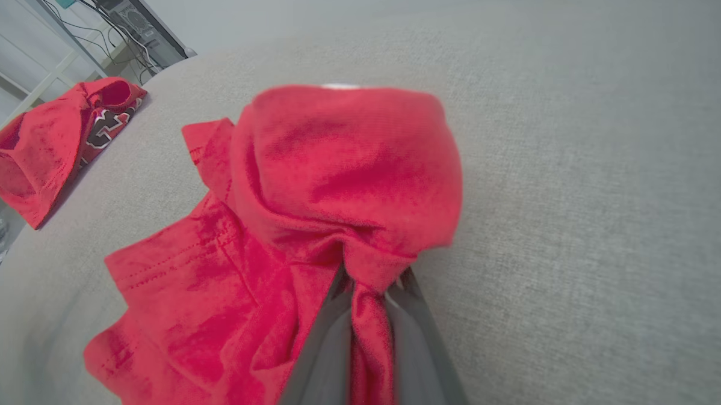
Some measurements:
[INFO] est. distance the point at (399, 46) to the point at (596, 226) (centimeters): 19
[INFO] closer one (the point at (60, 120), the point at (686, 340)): point at (686, 340)
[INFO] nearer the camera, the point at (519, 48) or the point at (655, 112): point at (655, 112)
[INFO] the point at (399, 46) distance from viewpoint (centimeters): 24
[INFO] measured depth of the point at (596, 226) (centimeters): 11
